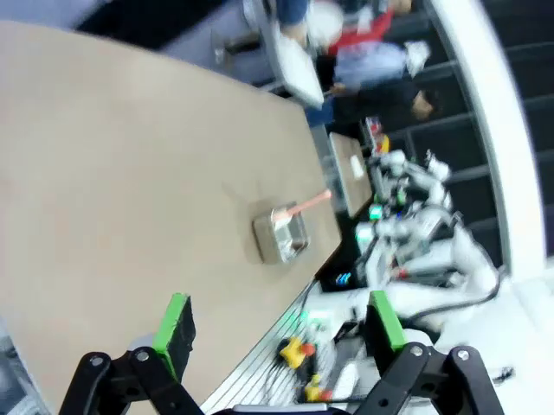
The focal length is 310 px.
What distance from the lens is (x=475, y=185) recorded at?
3.289 meters

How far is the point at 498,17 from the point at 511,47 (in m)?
0.418

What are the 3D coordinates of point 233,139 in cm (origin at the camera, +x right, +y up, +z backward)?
(-9.8, 16.6, -70.0)

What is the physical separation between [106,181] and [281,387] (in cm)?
82.3

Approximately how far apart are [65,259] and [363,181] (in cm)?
265.8

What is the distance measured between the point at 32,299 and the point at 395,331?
1.119 feet

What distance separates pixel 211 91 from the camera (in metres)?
0.657

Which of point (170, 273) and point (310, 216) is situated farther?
point (310, 216)

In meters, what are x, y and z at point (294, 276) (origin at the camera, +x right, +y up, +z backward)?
(0.048, -0.168, -0.815)

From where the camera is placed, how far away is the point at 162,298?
1.387 feet

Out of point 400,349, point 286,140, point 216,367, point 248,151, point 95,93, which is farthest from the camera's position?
point 286,140

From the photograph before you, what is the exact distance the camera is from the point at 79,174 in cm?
34.0

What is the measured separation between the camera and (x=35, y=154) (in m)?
0.288

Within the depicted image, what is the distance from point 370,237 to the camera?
7.142 feet

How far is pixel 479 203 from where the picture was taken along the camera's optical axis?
329.6 centimetres

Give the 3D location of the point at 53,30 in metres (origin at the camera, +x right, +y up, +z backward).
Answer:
(-0.318, 0.259, -0.311)

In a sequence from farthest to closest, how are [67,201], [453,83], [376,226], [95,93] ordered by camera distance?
[453,83] > [376,226] > [95,93] > [67,201]

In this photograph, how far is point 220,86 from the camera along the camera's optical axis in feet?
2.282

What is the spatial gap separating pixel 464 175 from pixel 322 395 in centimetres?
336.9

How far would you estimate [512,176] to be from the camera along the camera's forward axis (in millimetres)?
2865

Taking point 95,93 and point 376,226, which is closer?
point 95,93

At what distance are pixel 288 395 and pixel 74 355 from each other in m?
0.812

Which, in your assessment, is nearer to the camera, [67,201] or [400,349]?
[400,349]
